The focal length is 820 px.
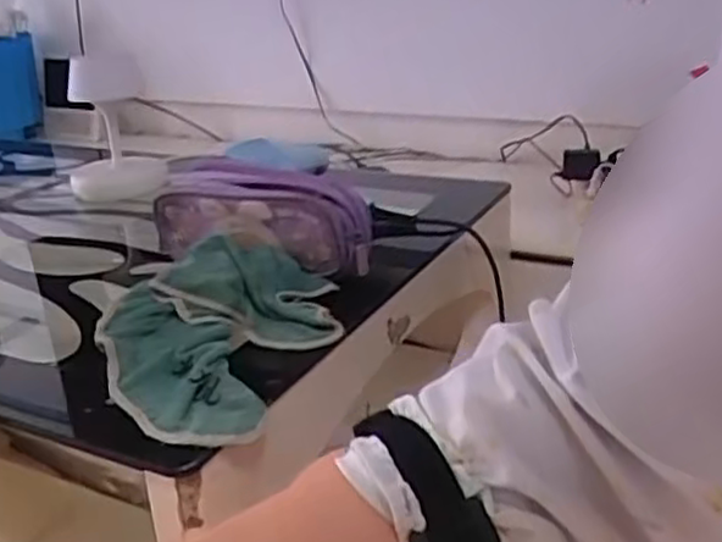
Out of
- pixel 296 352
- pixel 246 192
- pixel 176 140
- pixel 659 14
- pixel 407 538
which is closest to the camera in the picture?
pixel 407 538

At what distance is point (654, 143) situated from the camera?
0.345m

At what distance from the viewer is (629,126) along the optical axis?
1281 mm

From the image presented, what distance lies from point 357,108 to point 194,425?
98.0 cm

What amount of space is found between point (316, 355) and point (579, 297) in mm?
329

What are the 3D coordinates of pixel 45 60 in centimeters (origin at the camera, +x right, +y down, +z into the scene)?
(-67.2, -44.9, 172.9)

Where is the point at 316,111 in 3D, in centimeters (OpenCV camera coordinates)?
(-8.4, -29.9, 153.6)

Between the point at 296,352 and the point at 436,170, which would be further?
the point at 436,170

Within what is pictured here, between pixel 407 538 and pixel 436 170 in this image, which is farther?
pixel 436 170

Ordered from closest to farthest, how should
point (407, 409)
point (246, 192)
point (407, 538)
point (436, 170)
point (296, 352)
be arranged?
1. point (407, 538)
2. point (407, 409)
3. point (296, 352)
4. point (246, 192)
5. point (436, 170)

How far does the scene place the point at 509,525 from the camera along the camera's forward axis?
0.347 metres

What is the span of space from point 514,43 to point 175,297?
30.87 inches

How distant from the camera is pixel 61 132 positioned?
5.741 feet

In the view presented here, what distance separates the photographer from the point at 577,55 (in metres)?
1.255

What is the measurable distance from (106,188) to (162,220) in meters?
0.263

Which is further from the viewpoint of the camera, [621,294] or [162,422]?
[162,422]

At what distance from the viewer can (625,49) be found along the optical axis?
49.15 inches

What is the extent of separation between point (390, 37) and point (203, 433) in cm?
92.5

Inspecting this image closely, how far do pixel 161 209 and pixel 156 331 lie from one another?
201mm

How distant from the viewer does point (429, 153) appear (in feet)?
4.619

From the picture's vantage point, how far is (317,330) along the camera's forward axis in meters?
0.688

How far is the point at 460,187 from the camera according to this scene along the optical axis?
1.035 m

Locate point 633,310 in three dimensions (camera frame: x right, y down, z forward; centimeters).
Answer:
(11.3, 1.6, 34.4)
